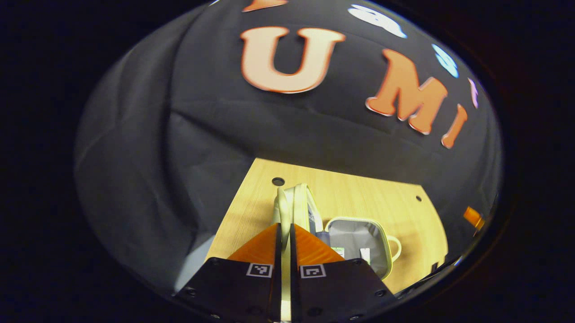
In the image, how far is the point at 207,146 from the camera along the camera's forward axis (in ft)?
2.088

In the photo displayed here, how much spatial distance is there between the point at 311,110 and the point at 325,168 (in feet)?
1.095

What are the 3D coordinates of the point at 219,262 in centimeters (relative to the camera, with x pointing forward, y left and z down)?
(6.2, 4.1, 7.0)

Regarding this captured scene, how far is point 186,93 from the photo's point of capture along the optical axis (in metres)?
0.442

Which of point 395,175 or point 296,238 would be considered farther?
point 395,175

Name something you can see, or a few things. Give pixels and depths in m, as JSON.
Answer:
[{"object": "table", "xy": [360, 197], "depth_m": 0.575}]

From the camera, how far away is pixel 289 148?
0.632 m

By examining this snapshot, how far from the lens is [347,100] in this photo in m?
0.433

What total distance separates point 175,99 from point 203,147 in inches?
12.59

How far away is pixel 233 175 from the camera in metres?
0.767

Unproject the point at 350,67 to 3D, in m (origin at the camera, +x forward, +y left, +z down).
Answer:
(0.335, -0.210, -0.363)

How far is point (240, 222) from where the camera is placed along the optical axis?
42.8 cm

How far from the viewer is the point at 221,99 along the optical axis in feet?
1.588

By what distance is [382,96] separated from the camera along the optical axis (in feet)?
1.244

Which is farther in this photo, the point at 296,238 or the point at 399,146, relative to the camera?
the point at 399,146

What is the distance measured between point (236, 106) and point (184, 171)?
48.7cm

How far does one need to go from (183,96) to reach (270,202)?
2.128 feet

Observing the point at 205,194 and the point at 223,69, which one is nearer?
the point at 223,69
